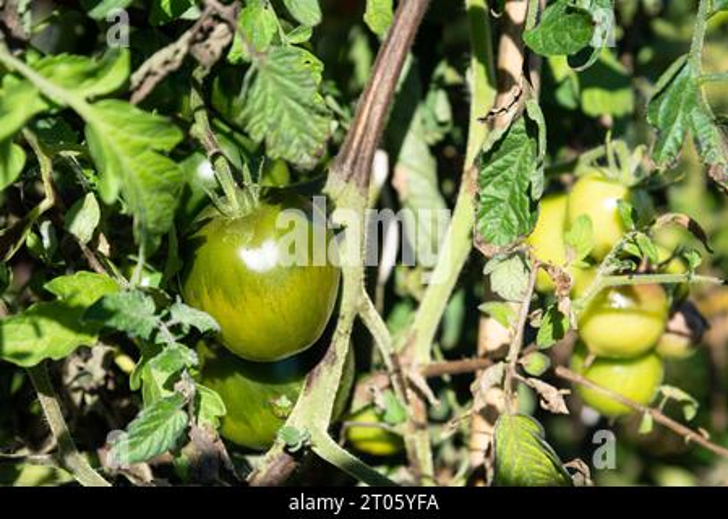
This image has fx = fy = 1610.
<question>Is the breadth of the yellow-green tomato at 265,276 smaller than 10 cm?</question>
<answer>yes</answer>
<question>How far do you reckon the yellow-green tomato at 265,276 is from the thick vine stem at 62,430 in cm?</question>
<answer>approximately 10.0 cm</answer>
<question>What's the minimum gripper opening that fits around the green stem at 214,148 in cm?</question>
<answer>approximately 0.5 cm</answer>
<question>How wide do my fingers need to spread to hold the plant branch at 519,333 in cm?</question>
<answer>approximately 0.3 cm</answer>
